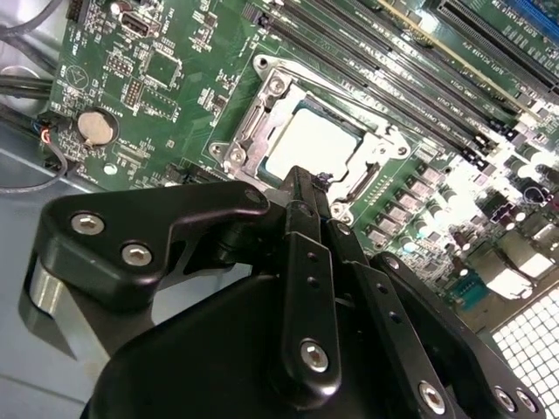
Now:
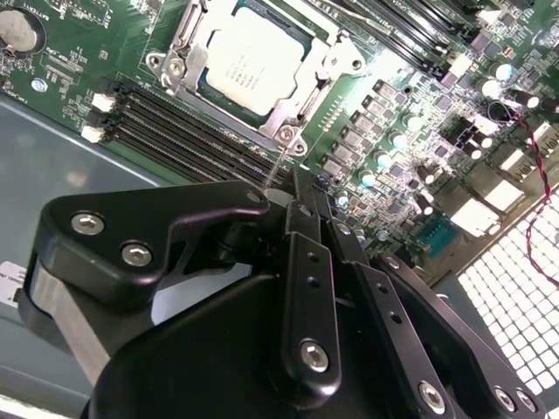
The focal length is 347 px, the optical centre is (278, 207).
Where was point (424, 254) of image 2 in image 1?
[457, 306]
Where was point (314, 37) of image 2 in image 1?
[366, 131]
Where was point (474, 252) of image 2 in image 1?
[508, 313]
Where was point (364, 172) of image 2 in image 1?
[405, 238]
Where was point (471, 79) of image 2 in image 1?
[506, 161]
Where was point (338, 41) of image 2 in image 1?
[387, 133]
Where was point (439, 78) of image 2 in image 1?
[480, 168]
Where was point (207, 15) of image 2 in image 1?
[269, 114]
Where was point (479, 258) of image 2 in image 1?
[512, 320]
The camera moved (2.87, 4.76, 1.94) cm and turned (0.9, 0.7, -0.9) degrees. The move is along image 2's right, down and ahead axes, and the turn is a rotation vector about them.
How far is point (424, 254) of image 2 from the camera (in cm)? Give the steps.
Same point in image 1: (457, 306)
Lens distortion: small
Corrected for the turn = (457, 306) rotated by (-0.9, -0.7, 0.9) degrees = (451, 314)
Parallax in y = 314 − 254 = 60 px
Pixels from centre = 314 − 207 = 107 px
Depth = (focal length × move down − pixels from centre × move ahead) / parallax = (347 × 4.76 − 107 × 1.94) / 60 = (1651.72 − 207.58) / 60 = 1444.14 / 60 = 24.1 cm
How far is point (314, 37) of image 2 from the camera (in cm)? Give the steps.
Same point in image 1: (366, 131)
Lens distortion: small
Corrected for the turn = (366, 131) rotated by (-0.9, -0.7, 0.9) degrees = (362, 138)
Parallax in y = 138 − 37 = 101 px
Pixels from centre = 138 − 207 = -69 px
Depth = (focal length × move down − pixels from centre × move ahead) / parallax = (347 × 4.76 − (-69) × 1.94) / 101 = (1651.72 − (-133.86)) / 101 = 1785.58 / 101 = 17.7 cm
